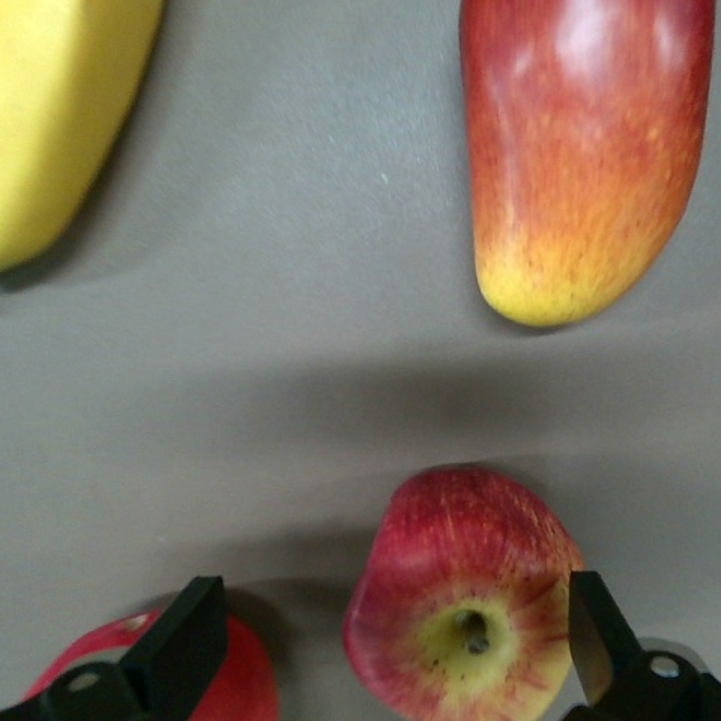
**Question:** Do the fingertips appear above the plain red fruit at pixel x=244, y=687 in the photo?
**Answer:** yes

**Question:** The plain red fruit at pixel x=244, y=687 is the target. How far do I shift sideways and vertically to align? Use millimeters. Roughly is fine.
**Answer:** left by 50 mm and down by 40 mm

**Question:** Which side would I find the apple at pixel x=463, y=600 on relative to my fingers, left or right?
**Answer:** right

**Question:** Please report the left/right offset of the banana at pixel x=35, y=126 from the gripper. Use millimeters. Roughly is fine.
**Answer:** left by 96 mm

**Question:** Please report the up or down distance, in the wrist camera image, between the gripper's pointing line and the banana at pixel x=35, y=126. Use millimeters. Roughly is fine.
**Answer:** up by 127 mm

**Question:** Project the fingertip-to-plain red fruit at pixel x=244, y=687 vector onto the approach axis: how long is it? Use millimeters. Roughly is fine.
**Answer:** 14 mm

